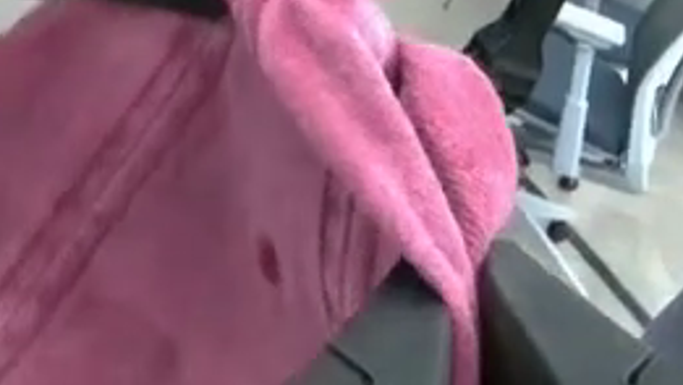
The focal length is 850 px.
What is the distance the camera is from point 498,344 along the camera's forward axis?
0.075m

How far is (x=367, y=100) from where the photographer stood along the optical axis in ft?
0.352

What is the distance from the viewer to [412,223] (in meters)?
0.096

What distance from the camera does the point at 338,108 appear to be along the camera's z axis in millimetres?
108

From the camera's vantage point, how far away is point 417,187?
0.332 ft

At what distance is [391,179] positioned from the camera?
101 millimetres

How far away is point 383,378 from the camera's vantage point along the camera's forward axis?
0.229ft
